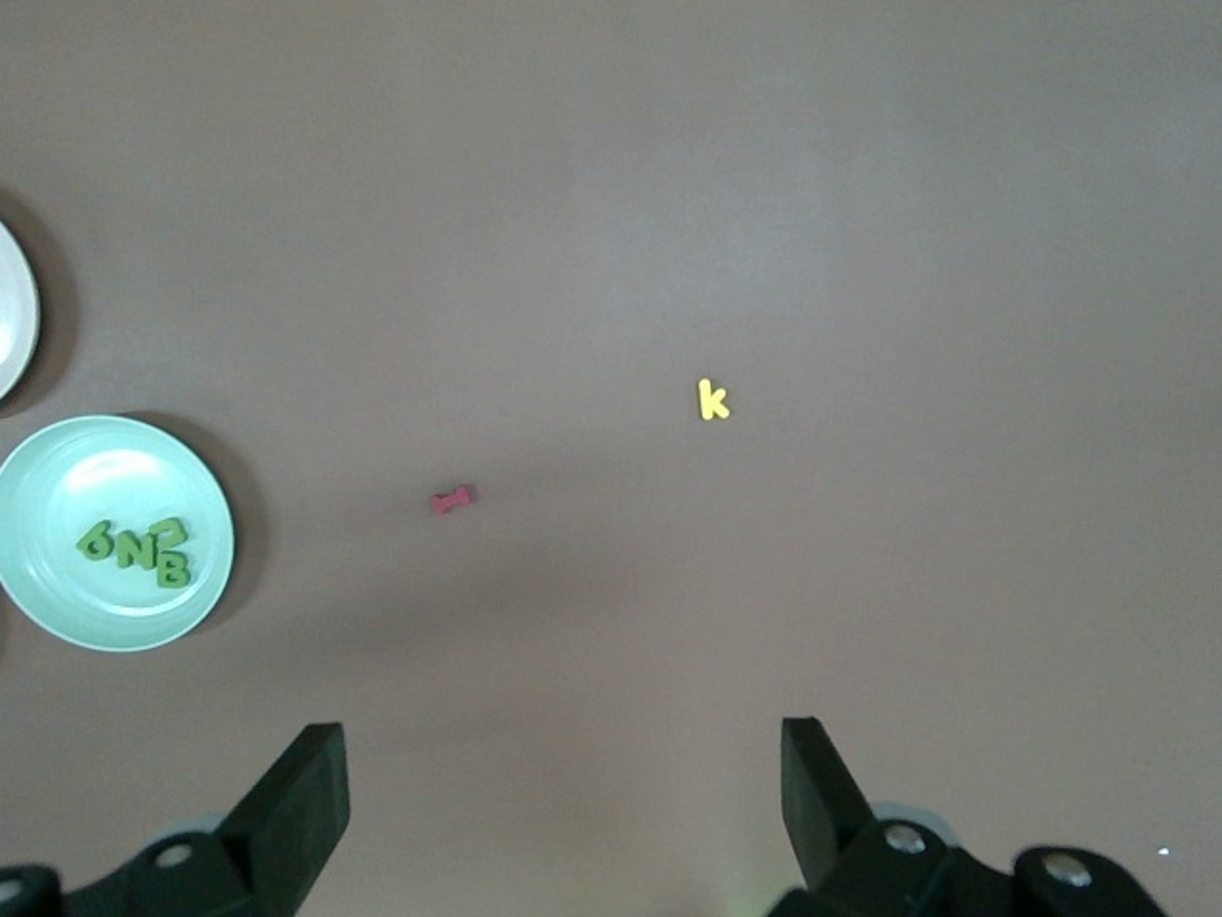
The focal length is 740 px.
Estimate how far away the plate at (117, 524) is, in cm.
62.2
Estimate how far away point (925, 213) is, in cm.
59.8
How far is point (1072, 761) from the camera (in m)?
0.672
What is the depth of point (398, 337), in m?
0.606
